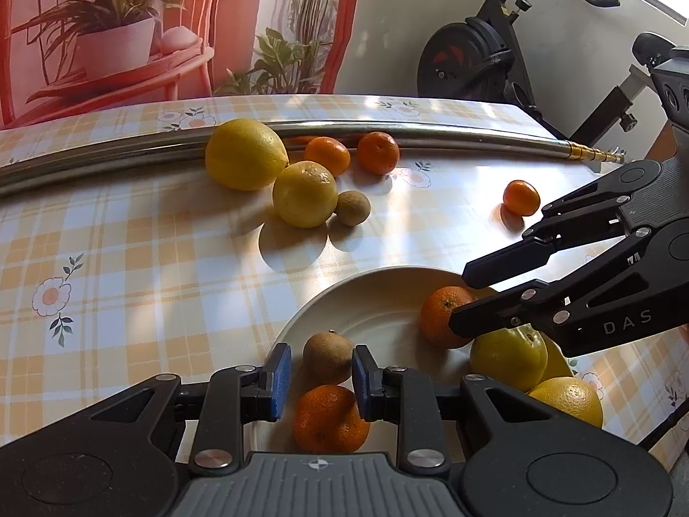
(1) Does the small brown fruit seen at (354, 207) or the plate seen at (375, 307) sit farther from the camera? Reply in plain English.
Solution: Of the small brown fruit seen at (354, 207) and the plate seen at (375, 307), the one sitting further away is the small brown fruit.
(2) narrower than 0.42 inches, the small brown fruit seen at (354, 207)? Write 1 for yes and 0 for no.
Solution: 0
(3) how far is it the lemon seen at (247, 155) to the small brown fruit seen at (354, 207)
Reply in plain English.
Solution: distance from the lemon seen at (247, 155) to the small brown fruit seen at (354, 207) is roughly 85 millimetres
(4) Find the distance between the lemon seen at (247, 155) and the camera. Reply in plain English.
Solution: Measured from the camera, the lemon seen at (247, 155) is 243 millimetres away.
